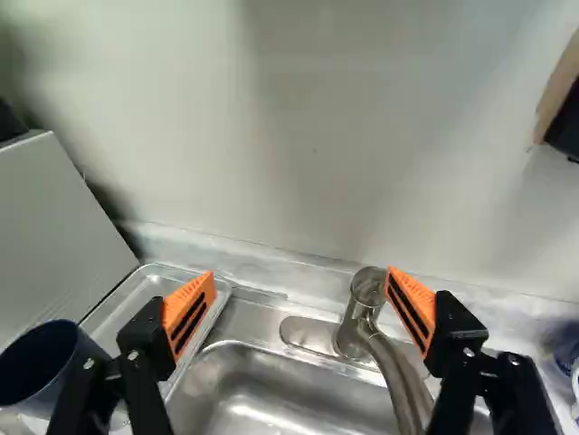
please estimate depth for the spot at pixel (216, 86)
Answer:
27.6 cm
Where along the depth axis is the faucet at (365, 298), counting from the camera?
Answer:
27.2 cm
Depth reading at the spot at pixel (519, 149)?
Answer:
23.6 cm
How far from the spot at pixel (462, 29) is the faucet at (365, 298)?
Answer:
29.1 cm
